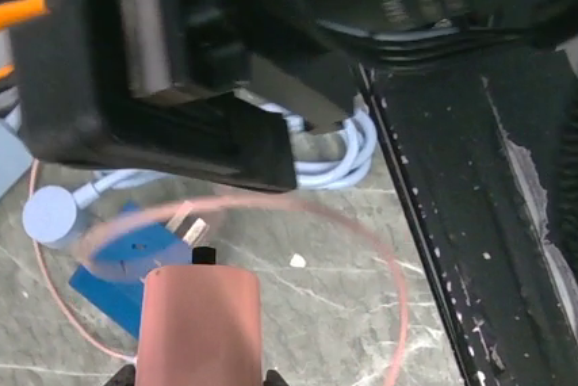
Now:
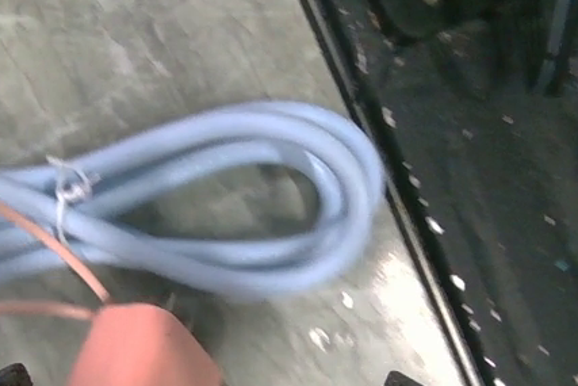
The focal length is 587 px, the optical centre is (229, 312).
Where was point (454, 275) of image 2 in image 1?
[413, 187]
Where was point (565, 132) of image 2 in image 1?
[479, 117]
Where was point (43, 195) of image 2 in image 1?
hidden
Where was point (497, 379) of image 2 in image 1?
[436, 248]
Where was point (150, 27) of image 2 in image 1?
hidden
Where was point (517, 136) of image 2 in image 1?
[452, 118]
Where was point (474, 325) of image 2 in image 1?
[424, 216]
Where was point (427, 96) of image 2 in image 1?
[404, 96]
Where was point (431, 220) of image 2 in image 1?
[402, 158]
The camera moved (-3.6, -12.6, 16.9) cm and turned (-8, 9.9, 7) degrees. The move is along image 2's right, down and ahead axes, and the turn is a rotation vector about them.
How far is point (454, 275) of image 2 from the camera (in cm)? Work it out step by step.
In image 1: (413, 187)
Lens distortion: small
Without the rotation = (413, 187) rotated by (8, -9.9, -7) degrees = (290, 89)
Parallax in y = 89 − 275 = -186 px
Pixels from centre = 89 − 312 = -223 px
Depth = (focal length × move down − pixels from centre × move ahead) / parallax = (587 × (-12.6) − (-223) × 16.9) / (-186) = (-7396.2 − (-3768.7)) / (-186) = -3627.5 / (-186) = 19.5 cm
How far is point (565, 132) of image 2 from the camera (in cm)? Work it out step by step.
In image 1: (479, 117)
Lens distortion: small
Without the rotation = (479, 117) rotated by (8, -9.9, -7) degrees = (347, 11)
Parallax in x = 347 − 565 = -218 px
Pixels from centre = 347 − 229 = 118 px
Depth = (focal length × move right − pixels from centre × move ahead) / parallax = (587 × (-3.6) − 118 × 16.9) / (-218) = (-2113.2 − 1994.2) / (-218) = -4107.4 / (-218) = 18.8 cm
